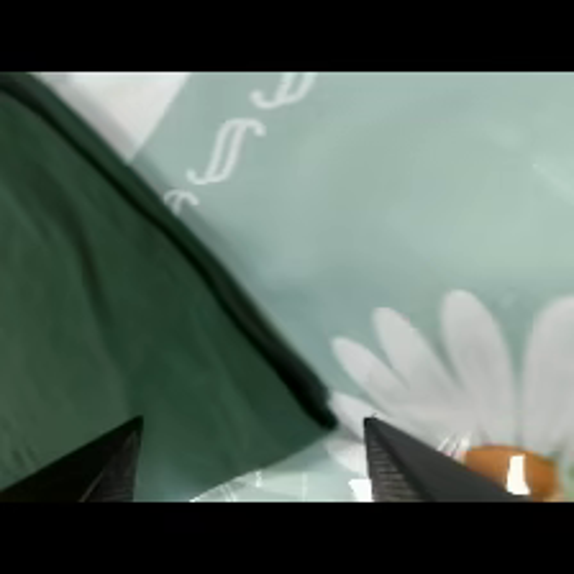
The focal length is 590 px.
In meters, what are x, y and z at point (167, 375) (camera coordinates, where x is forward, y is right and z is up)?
(0.246, -0.034, -0.024)

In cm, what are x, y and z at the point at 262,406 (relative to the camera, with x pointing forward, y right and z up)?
(21.6, 0.5, -3.2)

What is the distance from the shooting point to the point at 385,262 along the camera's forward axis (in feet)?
0.493

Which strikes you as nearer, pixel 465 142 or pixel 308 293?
pixel 465 142

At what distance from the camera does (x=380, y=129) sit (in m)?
0.133

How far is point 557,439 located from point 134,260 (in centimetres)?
14.8

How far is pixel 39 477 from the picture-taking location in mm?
144

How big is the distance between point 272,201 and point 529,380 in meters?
0.080

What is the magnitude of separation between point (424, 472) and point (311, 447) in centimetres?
6.6

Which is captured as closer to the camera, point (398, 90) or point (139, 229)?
point (398, 90)

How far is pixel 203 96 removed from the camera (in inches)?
6.23

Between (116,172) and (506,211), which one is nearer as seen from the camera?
(506,211)

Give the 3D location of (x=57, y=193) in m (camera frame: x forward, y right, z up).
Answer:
(0.228, -0.074, 0.049)

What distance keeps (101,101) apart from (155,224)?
0.042 m

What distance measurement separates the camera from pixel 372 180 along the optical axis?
14.1 cm

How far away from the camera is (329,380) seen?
0.186 metres

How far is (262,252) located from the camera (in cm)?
17.5

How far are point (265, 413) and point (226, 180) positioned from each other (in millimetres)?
90

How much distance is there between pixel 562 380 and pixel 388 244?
51 millimetres

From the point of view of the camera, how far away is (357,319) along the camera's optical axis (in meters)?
0.166

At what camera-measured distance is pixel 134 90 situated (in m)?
0.173
